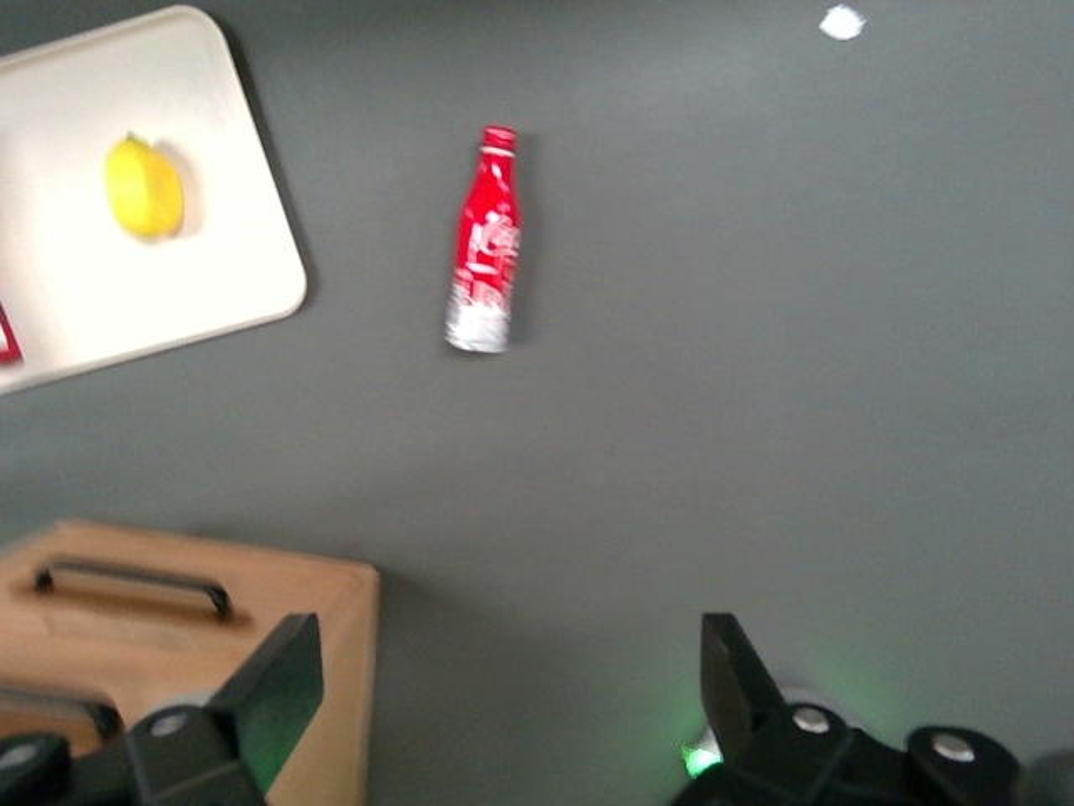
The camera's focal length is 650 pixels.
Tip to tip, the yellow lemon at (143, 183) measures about 8 centimetres.
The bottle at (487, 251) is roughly 5 centimetres across.
